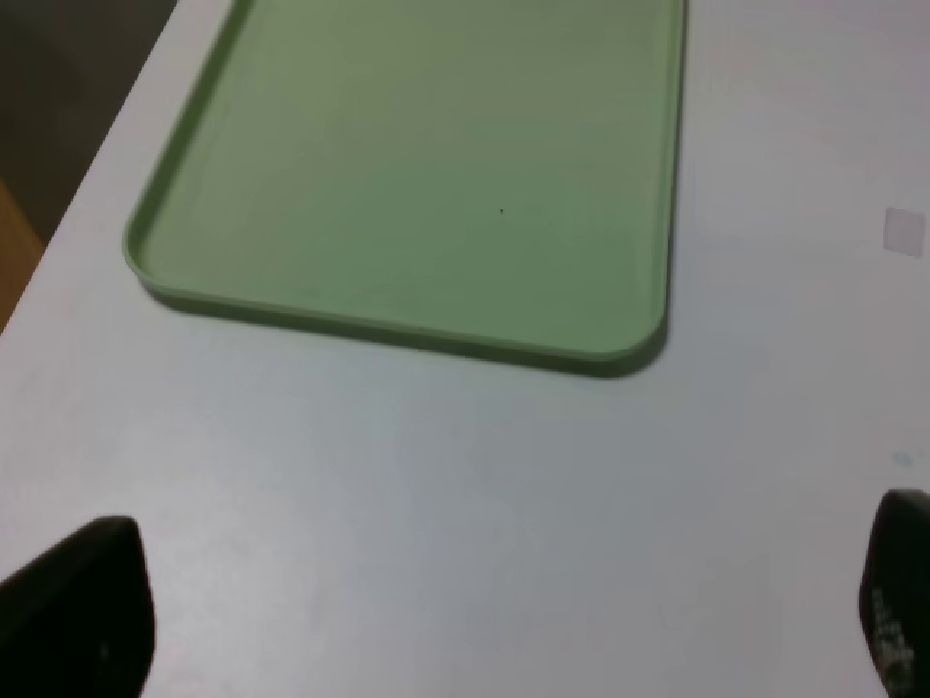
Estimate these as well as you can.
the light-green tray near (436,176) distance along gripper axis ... 350 mm.
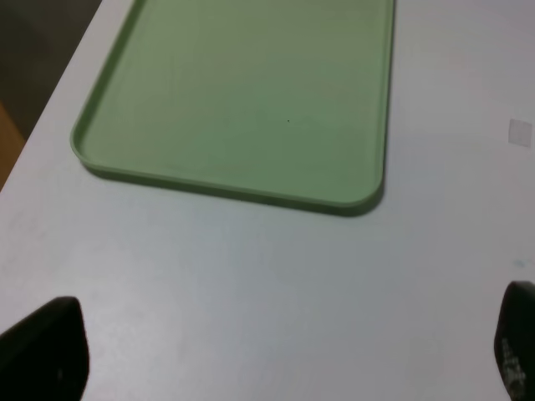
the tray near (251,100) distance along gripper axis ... 351 mm.
